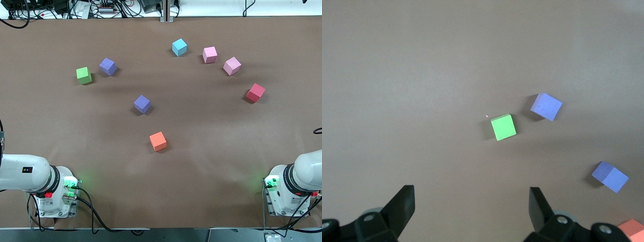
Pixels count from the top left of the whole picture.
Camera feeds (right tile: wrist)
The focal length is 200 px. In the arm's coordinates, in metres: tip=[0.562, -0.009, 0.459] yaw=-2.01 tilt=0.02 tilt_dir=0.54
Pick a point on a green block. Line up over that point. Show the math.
Green block: at (503, 127)
Where the gripper would land: (484, 132)
Gap right in the picture ~ 0.056 m
Gap up in the picture ~ 0.021 m
Picture right, in the arm's axes = (cos(yaw), sin(yaw)) = (cos(-2.01), sin(-2.01)) = (-0.425, -0.905)
Picture up, in the arm's axes = (-sin(yaw), cos(yaw)) = (0.905, -0.425)
Move = gap right * picture right + gap up * picture up = 0.056 * (-0.425, -0.905) + 0.021 * (0.905, -0.425) = (-0.005, -0.060) m
Target = tip + move = (0.562, -0.009) + (-0.005, -0.060) = (0.557, -0.069) m
Length of the move = sqrt((-0.005)**2 + (-0.060)**2) = 0.060 m
Lined up before moving (within 0.02 m)? 0.060 >= 0.02, so no
